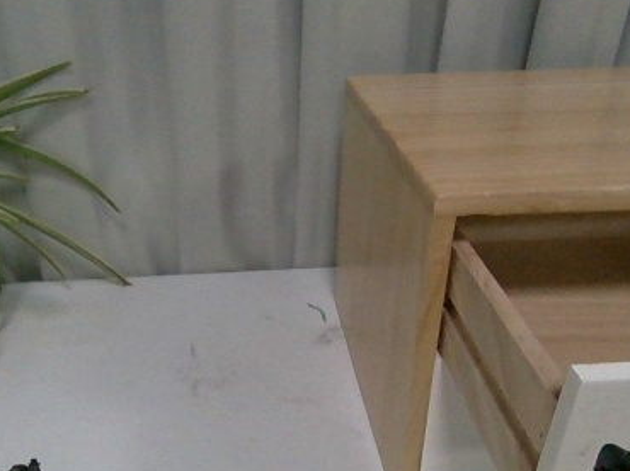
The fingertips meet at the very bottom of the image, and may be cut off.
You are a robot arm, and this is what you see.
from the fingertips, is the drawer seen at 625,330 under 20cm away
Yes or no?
No.
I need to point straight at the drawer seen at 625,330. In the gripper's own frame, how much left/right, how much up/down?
Right by 19.5cm, then down by 11.8cm.
